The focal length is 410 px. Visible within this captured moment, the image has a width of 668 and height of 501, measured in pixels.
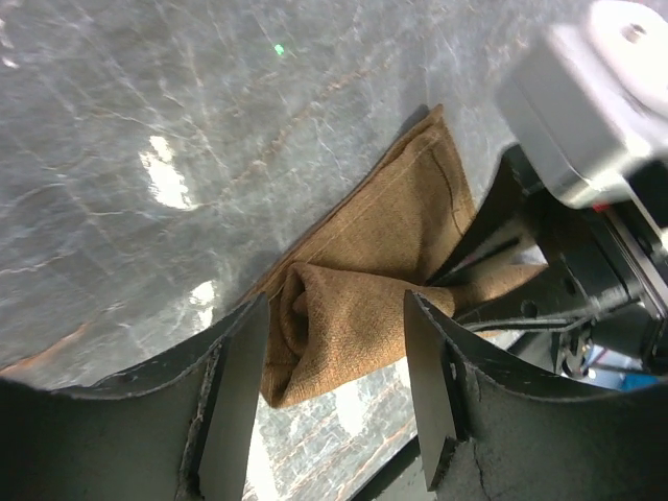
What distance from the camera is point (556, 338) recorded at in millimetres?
441

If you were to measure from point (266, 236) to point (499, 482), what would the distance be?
0.130m

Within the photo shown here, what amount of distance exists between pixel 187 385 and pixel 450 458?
57 millimetres

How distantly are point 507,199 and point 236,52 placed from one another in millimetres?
120

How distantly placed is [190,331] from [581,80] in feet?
0.496

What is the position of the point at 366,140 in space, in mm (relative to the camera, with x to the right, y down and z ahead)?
(13, -55, 200)

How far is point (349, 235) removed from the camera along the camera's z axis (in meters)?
0.205

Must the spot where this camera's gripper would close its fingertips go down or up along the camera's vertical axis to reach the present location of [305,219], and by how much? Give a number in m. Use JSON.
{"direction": "up", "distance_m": 0.033}

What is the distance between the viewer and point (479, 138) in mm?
264

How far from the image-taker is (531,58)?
103mm

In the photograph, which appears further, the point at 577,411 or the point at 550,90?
the point at 550,90

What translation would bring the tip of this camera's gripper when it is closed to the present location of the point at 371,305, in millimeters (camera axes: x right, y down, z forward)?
(16, 5, 34)

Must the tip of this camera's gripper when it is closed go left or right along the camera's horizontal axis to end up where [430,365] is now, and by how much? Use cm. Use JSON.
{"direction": "right", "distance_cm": 2.5}

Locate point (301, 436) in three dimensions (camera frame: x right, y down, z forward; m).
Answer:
(-0.021, 0.099, 0.219)

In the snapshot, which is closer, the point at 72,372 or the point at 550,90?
the point at 550,90

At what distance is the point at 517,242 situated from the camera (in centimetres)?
20.2

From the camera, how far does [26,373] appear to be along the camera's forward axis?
127 mm

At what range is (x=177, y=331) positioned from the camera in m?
0.158

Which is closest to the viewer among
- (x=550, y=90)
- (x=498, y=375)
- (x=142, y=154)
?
(x=498, y=375)

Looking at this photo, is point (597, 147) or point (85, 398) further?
point (597, 147)

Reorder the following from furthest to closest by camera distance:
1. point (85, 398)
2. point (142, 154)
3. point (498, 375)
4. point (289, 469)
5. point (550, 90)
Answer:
point (289, 469) > point (142, 154) > point (550, 90) > point (498, 375) > point (85, 398)

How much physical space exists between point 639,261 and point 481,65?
161 mm

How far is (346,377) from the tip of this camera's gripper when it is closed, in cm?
4.2

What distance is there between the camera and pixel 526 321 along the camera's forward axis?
0.179 meters

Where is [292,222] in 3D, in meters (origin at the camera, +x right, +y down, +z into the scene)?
(-0.021, -0.013, 0.182)

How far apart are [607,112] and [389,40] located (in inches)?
5.16

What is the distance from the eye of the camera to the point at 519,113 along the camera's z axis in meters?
0.110
